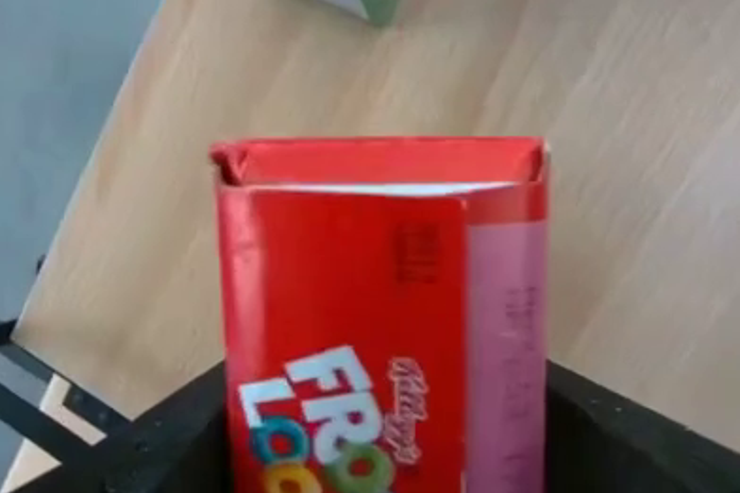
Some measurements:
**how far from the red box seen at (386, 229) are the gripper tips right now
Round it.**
5 cm

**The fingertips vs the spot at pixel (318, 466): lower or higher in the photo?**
higher

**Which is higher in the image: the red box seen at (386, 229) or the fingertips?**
the red box seen at (386, 229)

